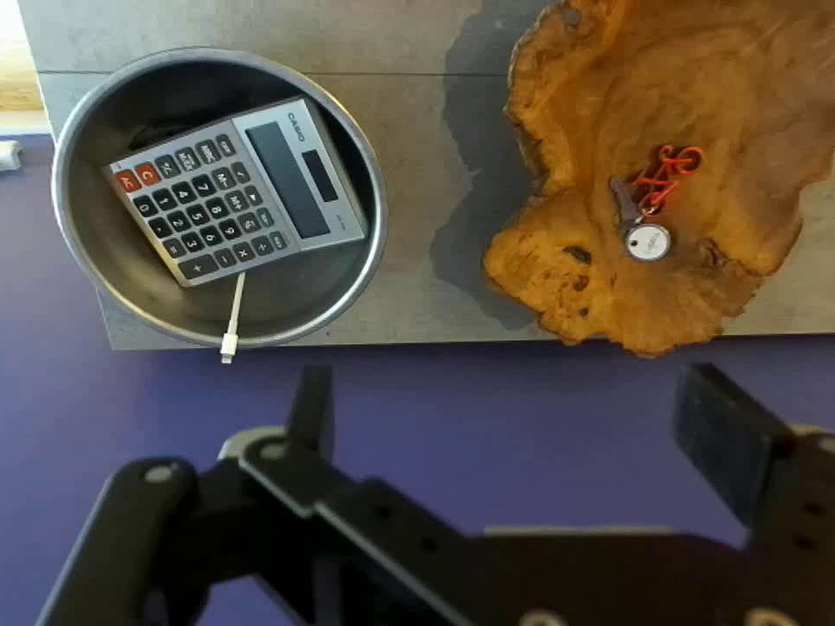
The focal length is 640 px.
If this photo were printed as a transparency, would the calculator appear on the left or right when viewed face-up?
=> left
Looking through the camera, which side of the white tag at <645, 237> does the calculator sit on, right or left?
=> left
If the hand sits mid-frame, which side of it, left or right, has more room to spare because of the silver bowl at <193, 85>?
=> right
